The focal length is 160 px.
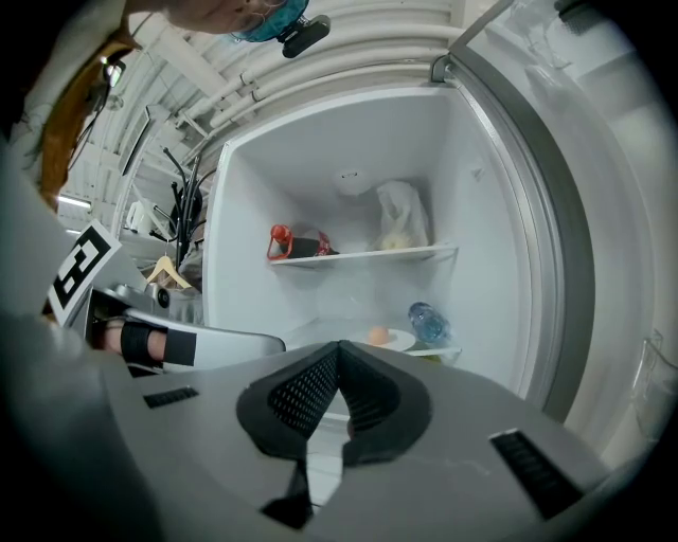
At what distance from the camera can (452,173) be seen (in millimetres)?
232

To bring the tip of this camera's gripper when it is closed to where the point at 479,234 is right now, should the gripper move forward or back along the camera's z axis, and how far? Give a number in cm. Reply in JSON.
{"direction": "forward", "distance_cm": 8.6}

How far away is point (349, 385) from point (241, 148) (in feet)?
1.344

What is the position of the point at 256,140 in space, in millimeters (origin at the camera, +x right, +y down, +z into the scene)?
(-159, -242, 239)

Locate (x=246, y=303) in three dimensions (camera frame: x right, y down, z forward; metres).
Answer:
(-0.184, 0.071, 0.285)

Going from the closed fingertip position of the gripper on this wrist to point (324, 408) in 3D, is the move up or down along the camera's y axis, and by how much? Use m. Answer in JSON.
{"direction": "down", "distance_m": 0.042}

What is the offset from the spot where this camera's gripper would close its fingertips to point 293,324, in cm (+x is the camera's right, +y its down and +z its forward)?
(-12.6, 11.3, 33.2)

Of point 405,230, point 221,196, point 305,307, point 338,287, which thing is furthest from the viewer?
point 338,287

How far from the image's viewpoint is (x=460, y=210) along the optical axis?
23.5cm

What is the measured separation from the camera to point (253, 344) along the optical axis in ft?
0.279

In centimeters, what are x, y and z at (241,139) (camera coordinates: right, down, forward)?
(-20.1, -25.9, 24.3)

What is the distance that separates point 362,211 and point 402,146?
0.919 ft

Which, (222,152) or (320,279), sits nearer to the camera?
(222,152)

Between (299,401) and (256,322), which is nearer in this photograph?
(299,401)

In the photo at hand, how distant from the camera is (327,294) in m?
0.609

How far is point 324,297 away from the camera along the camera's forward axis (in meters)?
0.610

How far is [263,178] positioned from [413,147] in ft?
1.132

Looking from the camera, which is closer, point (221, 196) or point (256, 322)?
point (221, 196)

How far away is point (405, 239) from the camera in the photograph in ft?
1.271

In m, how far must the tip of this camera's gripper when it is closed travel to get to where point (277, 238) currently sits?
0.263

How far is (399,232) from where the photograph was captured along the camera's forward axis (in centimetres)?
39.4

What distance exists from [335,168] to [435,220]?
27.1cm

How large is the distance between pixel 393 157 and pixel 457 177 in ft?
0.469

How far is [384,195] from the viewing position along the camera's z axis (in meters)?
0.393

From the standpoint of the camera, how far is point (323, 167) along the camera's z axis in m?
0.336

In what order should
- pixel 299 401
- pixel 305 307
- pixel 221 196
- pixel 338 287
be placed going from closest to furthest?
pixel 299 401, pixel 221 196, pixel 305 307, pixel 338 287

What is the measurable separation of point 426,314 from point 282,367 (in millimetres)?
339
